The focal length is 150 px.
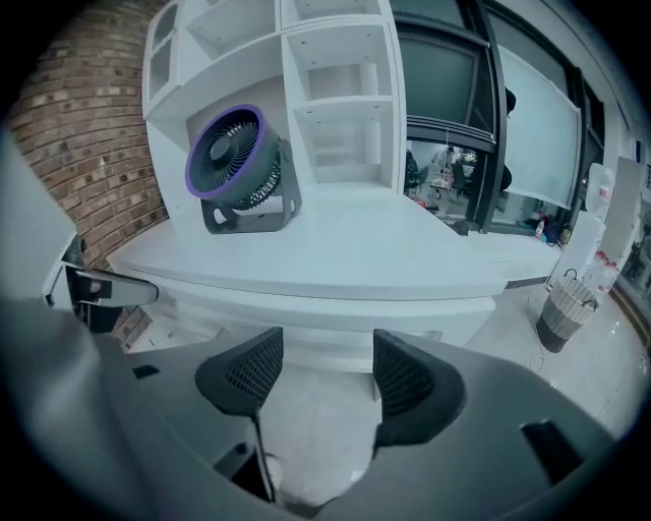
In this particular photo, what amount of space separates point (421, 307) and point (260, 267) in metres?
0.144

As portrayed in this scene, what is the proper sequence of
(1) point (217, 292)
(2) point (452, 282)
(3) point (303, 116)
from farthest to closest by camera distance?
1. (3) point (303, 116)
2. (1) point (217, 292)
3. (2) point (452, 282)

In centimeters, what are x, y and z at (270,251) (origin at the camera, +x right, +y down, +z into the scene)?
(-6.3, -0.4, 16.4)

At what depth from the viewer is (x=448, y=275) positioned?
0.360 feet

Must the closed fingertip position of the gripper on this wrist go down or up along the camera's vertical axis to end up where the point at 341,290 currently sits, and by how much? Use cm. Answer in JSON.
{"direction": "up", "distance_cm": 2.6}

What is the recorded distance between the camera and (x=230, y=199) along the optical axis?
0.184m

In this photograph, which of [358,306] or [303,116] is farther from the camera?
[303,116]

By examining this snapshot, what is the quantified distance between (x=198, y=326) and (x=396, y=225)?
0.885 ft

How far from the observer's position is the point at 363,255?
0.144 meters

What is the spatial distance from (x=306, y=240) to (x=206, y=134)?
0.804ft

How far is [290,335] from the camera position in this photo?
0.418 feet

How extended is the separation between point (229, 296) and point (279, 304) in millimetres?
54

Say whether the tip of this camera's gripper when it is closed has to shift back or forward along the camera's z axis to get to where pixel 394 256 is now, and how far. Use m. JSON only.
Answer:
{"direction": "forward", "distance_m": 0.032}

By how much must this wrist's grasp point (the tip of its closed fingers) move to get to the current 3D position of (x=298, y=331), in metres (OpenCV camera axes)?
(-0.017, 0.012, 0.016)

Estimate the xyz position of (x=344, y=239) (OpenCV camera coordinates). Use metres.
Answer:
(0.020, -0.018, 0.175)

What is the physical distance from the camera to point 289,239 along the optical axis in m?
0.186

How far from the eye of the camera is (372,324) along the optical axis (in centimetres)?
11.2

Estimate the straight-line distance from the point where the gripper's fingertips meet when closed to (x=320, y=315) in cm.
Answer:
1.0

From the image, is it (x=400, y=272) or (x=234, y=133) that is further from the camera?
(x=234, y=133)

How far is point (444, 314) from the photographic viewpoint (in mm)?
99

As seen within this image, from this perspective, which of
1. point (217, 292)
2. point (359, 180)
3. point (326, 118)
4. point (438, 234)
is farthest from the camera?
point (359, 180)

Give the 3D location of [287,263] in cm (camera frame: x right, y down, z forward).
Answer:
(-3.8, 0.7, 14.4)

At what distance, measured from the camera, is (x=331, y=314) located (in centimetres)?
11.3

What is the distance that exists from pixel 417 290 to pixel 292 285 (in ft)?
0.320

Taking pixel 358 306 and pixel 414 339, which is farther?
pixel 358 306

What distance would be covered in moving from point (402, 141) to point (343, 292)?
41.3 cm

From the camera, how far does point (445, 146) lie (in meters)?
0.730
